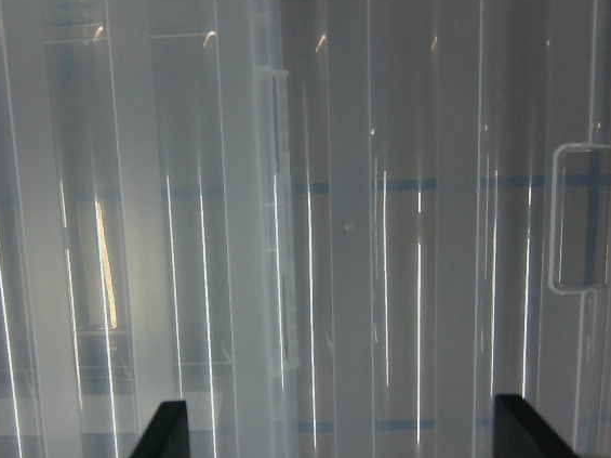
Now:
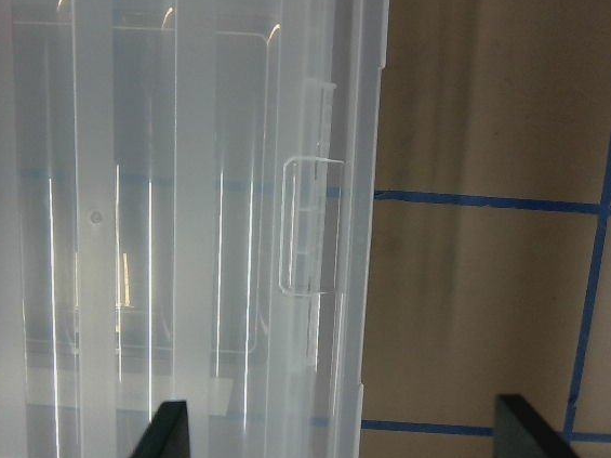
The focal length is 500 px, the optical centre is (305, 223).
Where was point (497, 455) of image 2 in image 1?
on the gripper
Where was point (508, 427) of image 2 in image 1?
on the gripper
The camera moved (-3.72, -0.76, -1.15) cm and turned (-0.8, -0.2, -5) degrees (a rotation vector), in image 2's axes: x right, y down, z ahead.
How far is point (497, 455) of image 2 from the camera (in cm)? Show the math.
Match in image 1: it moves with the camera, so can't triangulate
Depth by eye ≈ 14.4 cm
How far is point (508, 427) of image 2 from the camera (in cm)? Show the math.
Match in image 1: it moves with the camera, so can't triangulate
Depth by eye ≈ 13.5 cm
